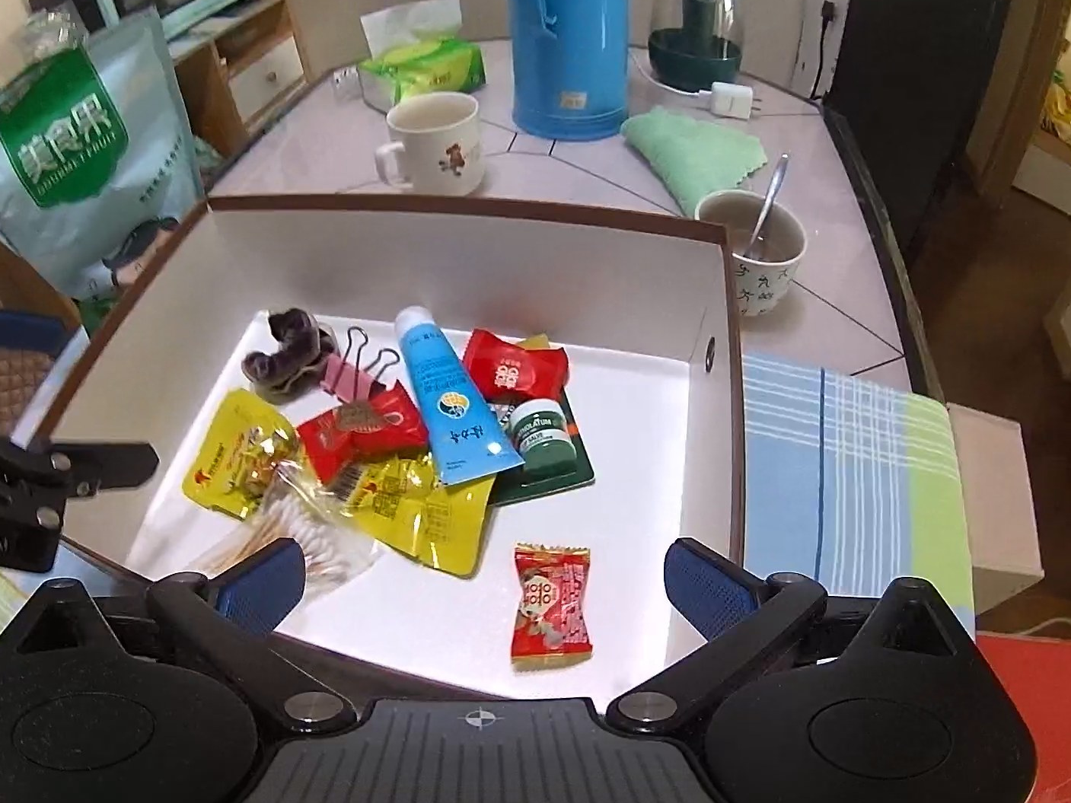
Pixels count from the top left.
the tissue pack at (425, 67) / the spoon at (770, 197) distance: 43.7 cm
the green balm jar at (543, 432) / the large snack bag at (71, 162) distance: 36.6 cm
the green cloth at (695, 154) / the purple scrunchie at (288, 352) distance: 41.1 cm
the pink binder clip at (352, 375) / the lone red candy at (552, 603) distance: 19.3 cm
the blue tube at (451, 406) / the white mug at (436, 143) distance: 24.7 cm
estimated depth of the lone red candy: 26.9 cm
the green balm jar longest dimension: 4.5 cm
